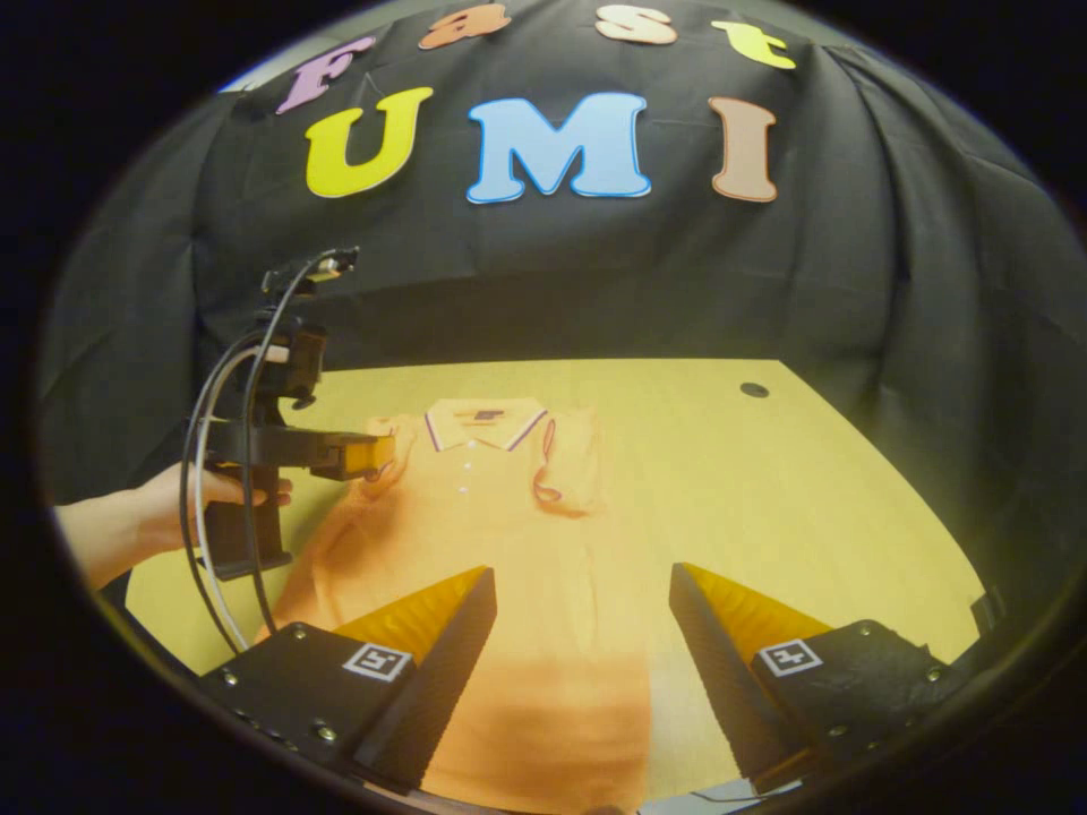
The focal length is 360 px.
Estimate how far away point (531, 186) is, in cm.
51.4
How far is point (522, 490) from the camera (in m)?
0.375
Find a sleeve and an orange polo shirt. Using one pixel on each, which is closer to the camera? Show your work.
Sleeve: pixel (566, 451), depth ≈ 40.9 cm
Orange polo shirt: pixel (486, 496), depth ≈ 36.3 cm
Comparison: 36.3 < 40.9
Closer: orange polo shirt
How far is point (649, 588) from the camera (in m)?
0.270
